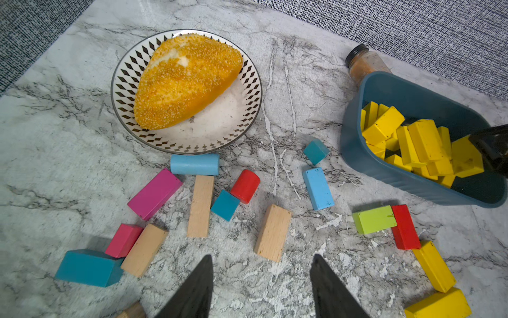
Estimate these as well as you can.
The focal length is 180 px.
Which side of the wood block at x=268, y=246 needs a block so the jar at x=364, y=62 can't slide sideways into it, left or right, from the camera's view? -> right
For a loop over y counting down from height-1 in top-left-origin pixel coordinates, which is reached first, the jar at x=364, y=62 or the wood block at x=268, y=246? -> the wood block
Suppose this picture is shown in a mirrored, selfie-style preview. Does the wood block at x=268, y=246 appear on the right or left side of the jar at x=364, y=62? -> right
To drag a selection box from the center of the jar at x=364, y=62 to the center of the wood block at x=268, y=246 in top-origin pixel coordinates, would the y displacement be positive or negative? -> positive
